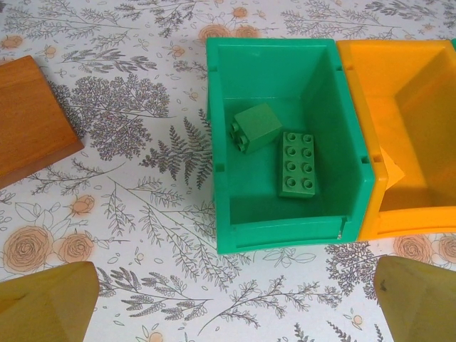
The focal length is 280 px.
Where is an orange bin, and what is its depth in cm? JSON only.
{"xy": [401, 81], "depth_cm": 30.5}
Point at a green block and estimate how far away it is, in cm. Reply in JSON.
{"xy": [255, 127], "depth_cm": 26.8}
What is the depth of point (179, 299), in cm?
23.7
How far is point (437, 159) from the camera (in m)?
0.284
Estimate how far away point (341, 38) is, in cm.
36.8
